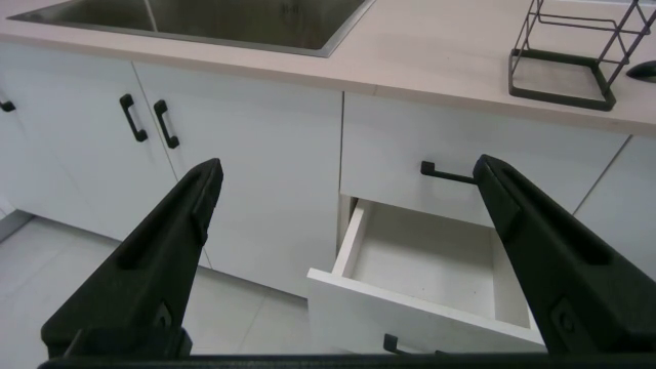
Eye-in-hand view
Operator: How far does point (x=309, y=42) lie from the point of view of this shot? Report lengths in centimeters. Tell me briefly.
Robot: 87.8 cm, roughly.
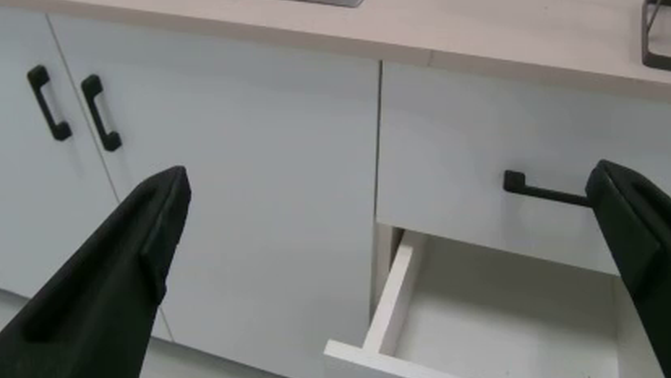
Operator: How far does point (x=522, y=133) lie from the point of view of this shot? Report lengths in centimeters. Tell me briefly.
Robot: 51.2 cm, roughly.
